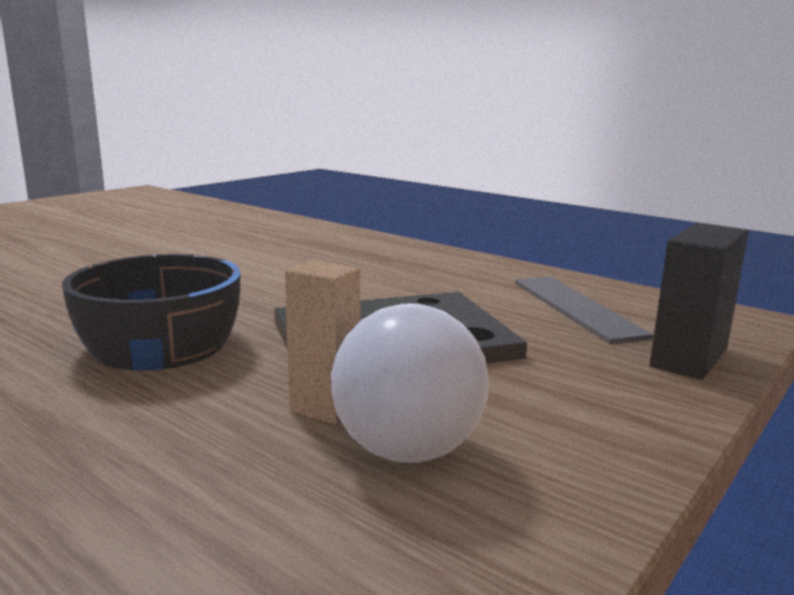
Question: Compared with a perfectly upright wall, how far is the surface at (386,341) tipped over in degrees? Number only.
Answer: 53

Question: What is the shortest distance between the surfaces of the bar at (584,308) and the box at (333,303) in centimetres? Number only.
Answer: 17

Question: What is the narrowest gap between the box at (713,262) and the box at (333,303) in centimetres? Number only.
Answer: 17

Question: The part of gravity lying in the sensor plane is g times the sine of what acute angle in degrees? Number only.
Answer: 72

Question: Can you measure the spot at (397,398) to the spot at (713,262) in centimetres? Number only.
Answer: 20

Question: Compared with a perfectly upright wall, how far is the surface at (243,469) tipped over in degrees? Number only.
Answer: 90

